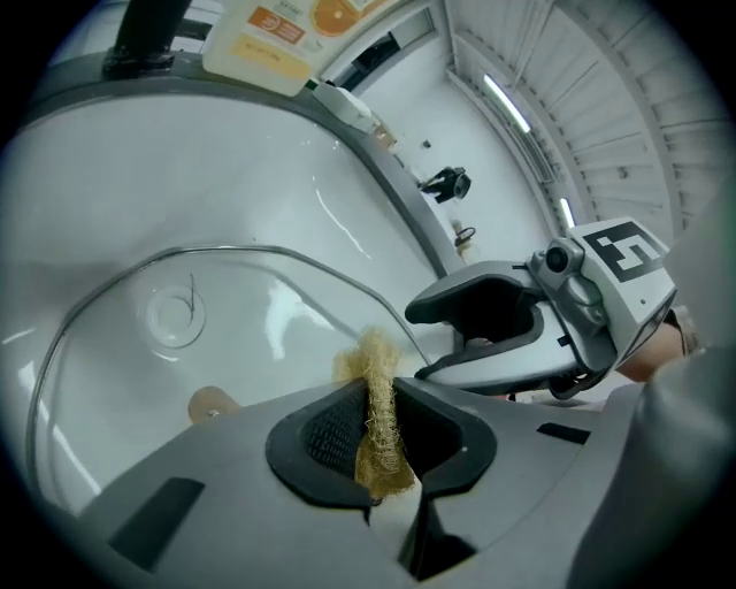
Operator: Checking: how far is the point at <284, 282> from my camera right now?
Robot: About 0.194 m from the camera.
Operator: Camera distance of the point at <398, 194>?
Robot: About 0.199 m.
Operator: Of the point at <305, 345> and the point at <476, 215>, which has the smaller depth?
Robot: It's the point at <305, 345>.
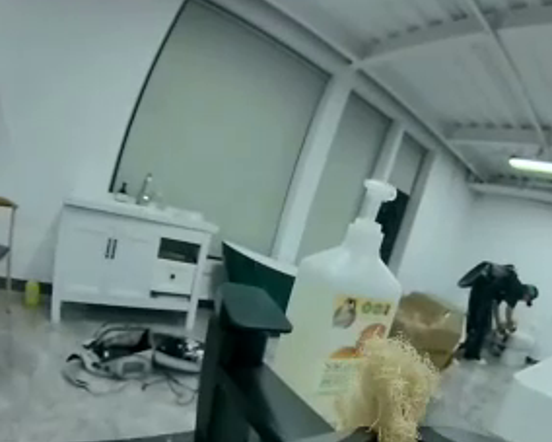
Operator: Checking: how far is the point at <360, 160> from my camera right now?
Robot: About 3.649 m from the camera.
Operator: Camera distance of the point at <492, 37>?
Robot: About 1.711 m.
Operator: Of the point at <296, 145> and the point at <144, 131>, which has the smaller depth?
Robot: It's the point at <144, 131>.
